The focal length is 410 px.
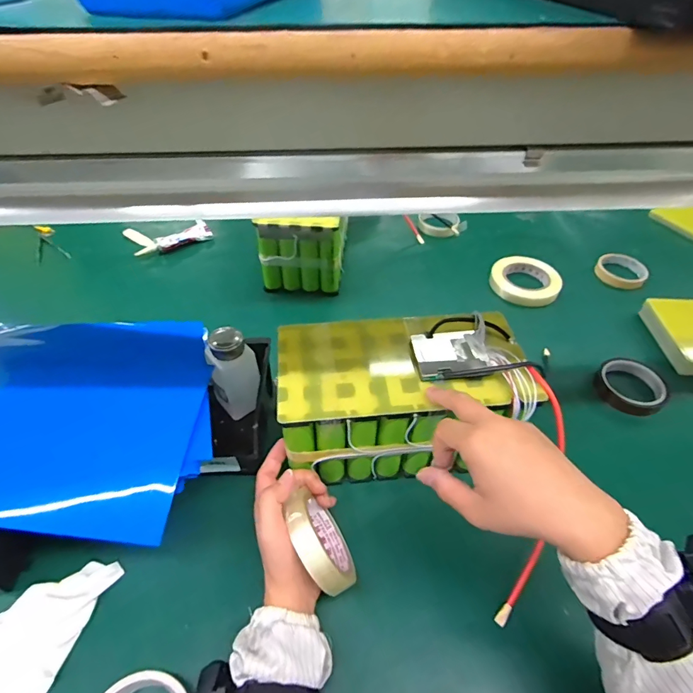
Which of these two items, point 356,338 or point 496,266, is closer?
point 356,338

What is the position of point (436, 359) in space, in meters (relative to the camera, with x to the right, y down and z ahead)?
(0.097, 0.014, 0.450)

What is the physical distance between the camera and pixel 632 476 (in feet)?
1.73

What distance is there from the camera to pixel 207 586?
1.426 feet

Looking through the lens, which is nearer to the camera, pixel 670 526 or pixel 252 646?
pixel 252 646

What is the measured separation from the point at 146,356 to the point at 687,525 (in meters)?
0.68

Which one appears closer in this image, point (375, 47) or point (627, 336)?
point (375, 47)

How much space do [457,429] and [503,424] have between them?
0.118 ft

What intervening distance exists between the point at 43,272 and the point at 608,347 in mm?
1053

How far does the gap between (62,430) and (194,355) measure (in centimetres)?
16.2

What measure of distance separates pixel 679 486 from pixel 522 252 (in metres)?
0.46

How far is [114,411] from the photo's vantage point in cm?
48.8

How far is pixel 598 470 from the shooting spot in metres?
0.54

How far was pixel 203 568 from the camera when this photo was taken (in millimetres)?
444

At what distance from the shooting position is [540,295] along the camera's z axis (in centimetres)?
74.6

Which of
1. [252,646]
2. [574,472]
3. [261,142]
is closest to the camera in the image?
[261,142]

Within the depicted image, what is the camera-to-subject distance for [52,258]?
0.80 metres

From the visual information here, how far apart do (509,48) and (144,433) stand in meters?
0.50

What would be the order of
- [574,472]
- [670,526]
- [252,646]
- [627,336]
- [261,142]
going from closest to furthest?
[261,142] < [574,472] < [252,646] < [670,526] < [627,336]

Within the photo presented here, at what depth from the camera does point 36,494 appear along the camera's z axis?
0.43 meters

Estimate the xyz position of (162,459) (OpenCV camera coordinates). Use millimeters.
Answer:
(-222, 137, 502)

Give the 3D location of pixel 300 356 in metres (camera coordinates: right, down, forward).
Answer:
(-0.051, 0.012, 0.461)

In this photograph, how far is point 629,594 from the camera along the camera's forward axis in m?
0.27
